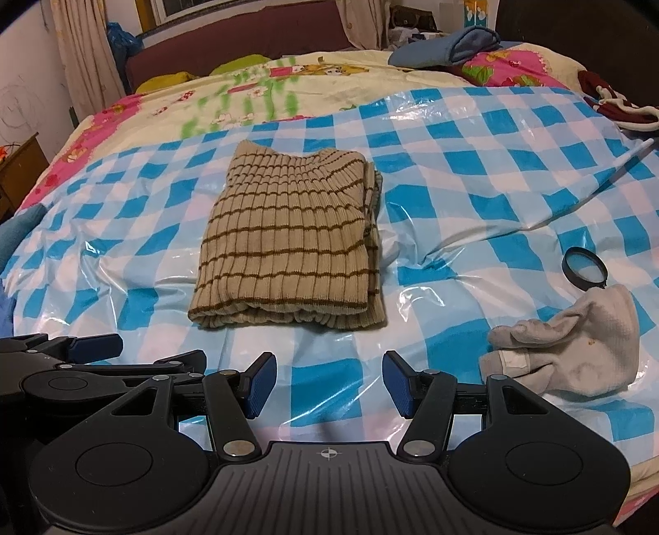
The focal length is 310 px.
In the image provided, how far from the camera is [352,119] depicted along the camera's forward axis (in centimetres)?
53.3

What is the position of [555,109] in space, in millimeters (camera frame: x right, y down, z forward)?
(420, -325, 387)

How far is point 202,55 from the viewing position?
149.3 centimetres

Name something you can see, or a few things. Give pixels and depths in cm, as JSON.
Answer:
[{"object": "grey garment", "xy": [576, 350], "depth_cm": 17.6}, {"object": "checked plastic sheet", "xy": [473, 173], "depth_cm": 38.2}]

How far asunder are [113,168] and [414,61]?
33.95 inches

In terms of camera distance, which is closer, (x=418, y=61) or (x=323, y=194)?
(x=323, y=194)

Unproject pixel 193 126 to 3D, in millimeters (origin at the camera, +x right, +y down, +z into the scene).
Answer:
(-319, -366, 597)

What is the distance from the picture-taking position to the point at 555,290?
9.56 inches

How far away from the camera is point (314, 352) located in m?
0.247

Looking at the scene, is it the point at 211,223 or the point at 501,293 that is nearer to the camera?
the point at 501,293

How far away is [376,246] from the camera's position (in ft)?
0.890

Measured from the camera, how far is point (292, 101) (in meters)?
0.578

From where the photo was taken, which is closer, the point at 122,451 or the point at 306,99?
the point at 122,451

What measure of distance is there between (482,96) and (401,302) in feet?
1.572

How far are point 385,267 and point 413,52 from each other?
841 millimetres

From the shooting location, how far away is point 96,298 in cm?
30.2

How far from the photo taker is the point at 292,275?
0.250 m

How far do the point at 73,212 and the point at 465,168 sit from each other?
2.264 ft
